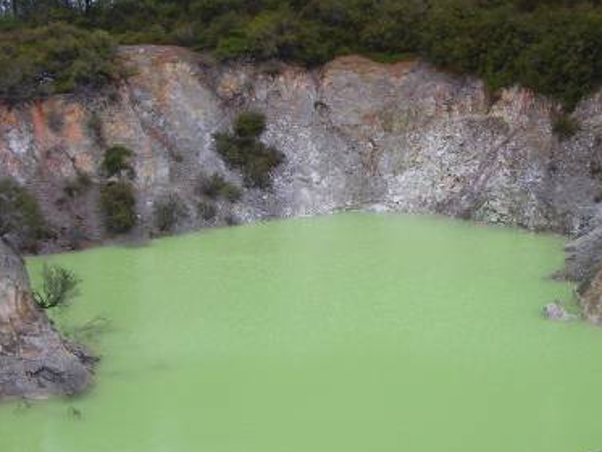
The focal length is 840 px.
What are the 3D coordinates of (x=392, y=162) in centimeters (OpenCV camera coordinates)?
(352, -243, 3207)

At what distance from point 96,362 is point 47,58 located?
1837 centimetres

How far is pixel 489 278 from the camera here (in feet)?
66.4

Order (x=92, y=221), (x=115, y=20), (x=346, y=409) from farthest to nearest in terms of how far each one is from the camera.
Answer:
(x=115, y=20), (x=92, y=221), (x=346, y=409)

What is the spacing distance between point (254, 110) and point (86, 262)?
1100 cm

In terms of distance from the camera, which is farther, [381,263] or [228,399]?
[381,263]

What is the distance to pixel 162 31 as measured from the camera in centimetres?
3511

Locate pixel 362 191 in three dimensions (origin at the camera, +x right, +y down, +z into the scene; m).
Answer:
(2.31, -1.31, 31.68)

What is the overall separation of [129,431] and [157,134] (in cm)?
2036

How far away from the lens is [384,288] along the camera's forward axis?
19.8 m

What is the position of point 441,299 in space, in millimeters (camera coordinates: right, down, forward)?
(3102, 1621, 18549)

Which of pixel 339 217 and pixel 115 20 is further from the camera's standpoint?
pixel 115 20

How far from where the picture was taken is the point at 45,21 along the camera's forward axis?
129 feet

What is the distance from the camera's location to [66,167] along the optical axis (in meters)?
29.7

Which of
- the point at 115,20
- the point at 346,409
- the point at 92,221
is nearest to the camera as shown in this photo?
the point at 346,409

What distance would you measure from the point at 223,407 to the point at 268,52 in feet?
74.9

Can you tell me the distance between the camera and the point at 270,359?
15.2 meters

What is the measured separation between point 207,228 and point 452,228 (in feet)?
27.6

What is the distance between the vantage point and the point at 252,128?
107 ft

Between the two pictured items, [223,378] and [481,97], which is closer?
[223,378]

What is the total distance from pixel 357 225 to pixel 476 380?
49.0ft

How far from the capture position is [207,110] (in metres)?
33.0

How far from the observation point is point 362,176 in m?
32.1
